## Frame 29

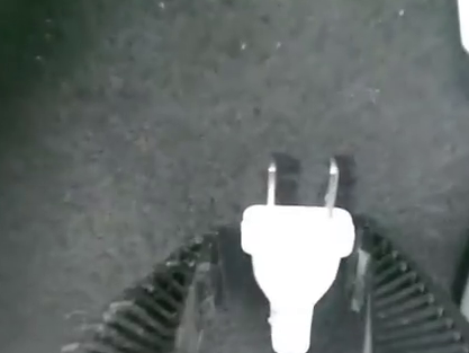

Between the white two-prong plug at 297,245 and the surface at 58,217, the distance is 2.2 inches.
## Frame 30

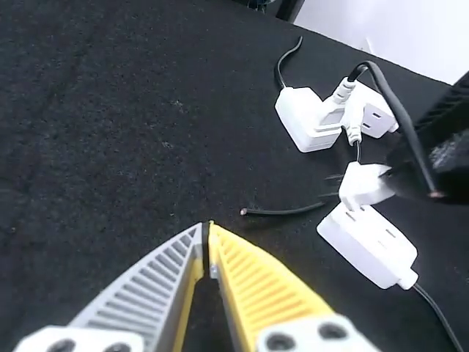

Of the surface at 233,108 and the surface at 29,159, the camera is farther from the surface at 233,108.
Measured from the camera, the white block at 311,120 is 9.0 inches away.
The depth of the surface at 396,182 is 5.5 inches.
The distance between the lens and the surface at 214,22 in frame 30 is 12.2 inches.
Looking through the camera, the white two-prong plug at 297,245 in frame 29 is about 4.2 inches away.
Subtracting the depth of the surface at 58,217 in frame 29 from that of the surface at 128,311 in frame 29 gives -0.8 inches.
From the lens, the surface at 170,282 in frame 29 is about 4.3 inches away.
